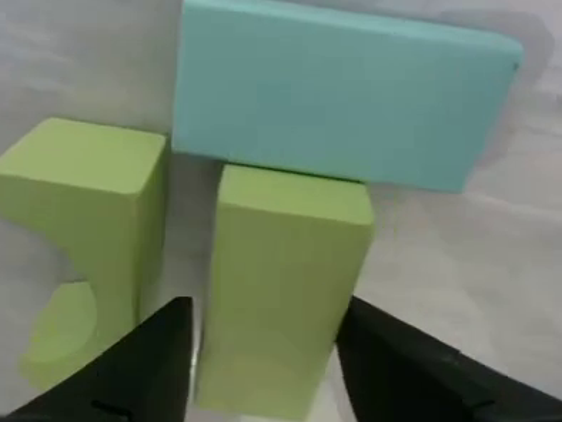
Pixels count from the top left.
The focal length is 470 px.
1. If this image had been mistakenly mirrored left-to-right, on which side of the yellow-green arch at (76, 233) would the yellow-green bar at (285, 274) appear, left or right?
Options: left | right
left
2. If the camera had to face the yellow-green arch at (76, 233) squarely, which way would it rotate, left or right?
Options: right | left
left
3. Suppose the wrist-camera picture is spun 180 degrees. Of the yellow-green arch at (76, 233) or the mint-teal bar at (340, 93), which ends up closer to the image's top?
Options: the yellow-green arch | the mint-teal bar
the yellow-green arch
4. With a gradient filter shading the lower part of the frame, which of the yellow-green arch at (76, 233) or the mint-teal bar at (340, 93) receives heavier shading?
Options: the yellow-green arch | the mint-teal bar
the yellow-green arch
